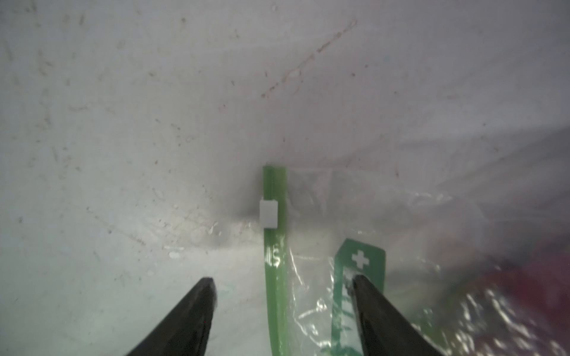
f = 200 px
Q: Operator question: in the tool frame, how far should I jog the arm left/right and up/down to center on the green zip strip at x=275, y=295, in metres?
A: left: 0.005 and down: 0.037
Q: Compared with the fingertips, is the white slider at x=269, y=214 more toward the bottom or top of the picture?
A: top
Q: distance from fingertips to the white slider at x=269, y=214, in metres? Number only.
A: 0.035
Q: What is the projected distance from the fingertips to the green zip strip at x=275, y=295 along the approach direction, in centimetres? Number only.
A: 2.1
